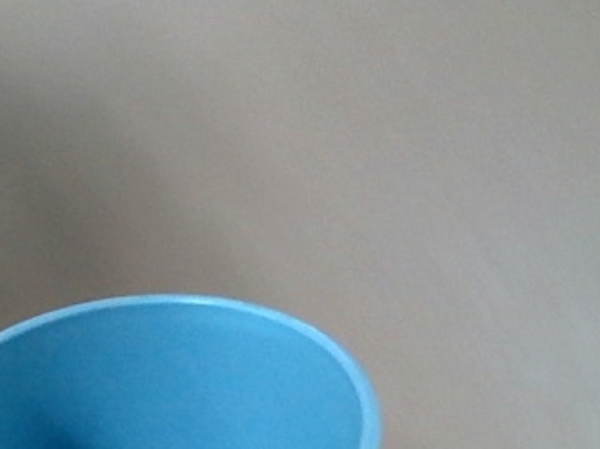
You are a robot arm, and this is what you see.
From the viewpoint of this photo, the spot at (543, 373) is 343 millimeters away.
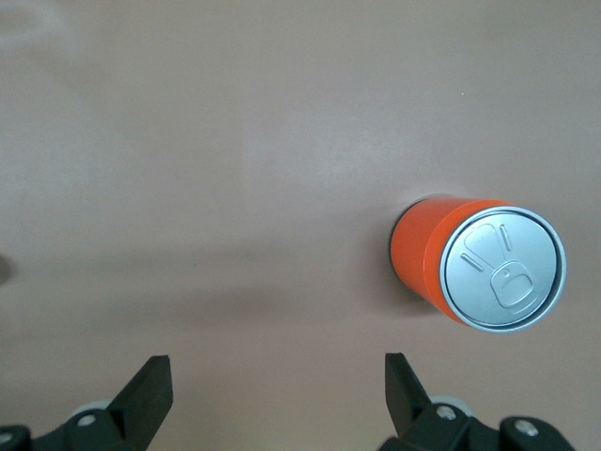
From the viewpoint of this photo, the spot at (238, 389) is 681 millimeters away.
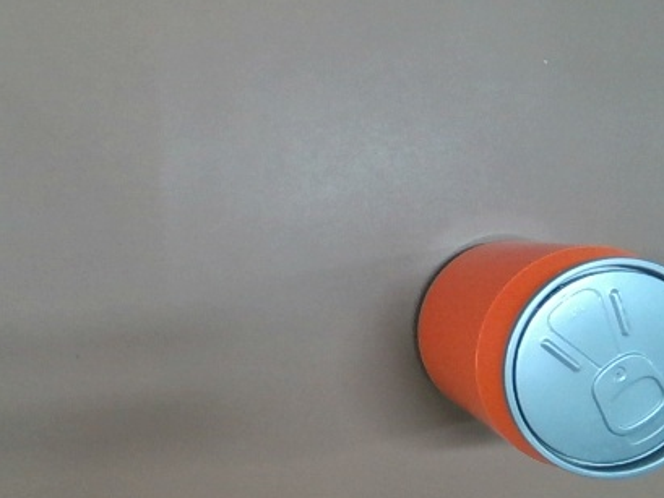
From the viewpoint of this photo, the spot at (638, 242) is 696 millimeters away.
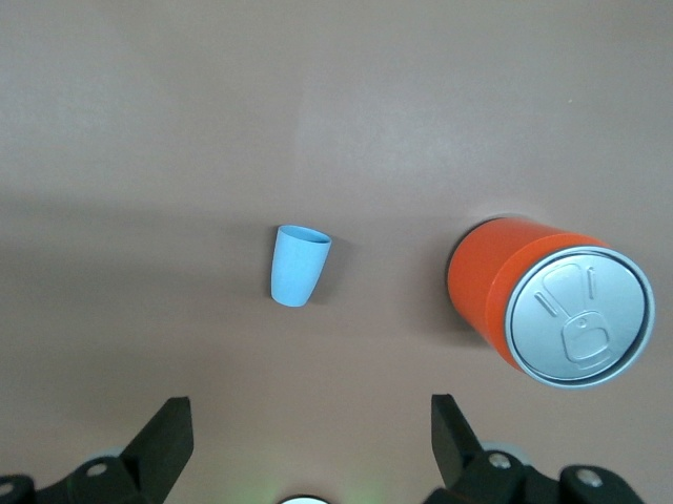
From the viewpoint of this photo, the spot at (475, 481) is 102 millimeters away.
